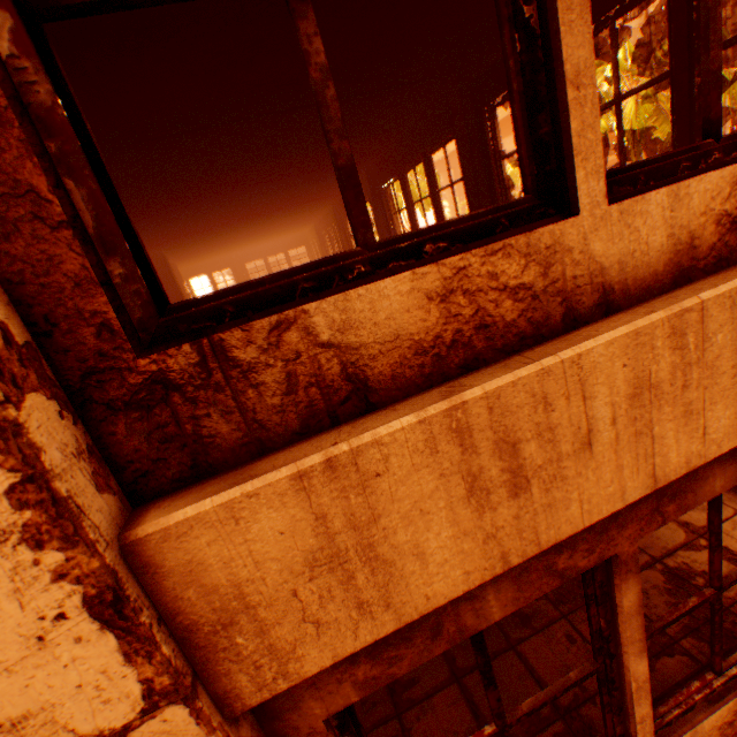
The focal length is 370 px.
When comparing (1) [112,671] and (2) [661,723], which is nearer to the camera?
(1) [112,671]

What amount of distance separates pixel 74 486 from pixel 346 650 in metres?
0.91

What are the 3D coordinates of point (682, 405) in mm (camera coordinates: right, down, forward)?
(1139, 136, 1338)

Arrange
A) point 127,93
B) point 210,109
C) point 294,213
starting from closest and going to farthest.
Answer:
1. point 127,93
2. point 210,109
3. point 294,213

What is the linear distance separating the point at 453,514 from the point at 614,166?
24.3 meters

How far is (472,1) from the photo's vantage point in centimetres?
398

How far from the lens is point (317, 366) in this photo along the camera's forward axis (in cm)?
106

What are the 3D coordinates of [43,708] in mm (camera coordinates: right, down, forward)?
(-746, 781, 845)

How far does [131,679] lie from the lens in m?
0.89

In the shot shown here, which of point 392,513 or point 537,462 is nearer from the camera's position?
point 392,513

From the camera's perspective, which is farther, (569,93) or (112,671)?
(569,93)

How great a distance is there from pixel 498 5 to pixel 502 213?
578 mm

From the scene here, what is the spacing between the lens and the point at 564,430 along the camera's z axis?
120 centimetres

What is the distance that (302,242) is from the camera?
80.0ft

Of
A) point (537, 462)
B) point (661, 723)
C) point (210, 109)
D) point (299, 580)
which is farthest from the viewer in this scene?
point (210, 109)

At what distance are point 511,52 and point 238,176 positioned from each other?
25.7 feet

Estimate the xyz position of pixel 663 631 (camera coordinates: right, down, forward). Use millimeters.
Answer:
(2413, 2149, 3010)

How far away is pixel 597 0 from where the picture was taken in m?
3.67

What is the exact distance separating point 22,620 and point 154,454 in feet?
1.33

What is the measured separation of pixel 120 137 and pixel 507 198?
5.58m

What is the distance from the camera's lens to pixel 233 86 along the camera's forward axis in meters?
4.20

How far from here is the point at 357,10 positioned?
140 inches

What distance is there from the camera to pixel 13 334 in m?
0.79
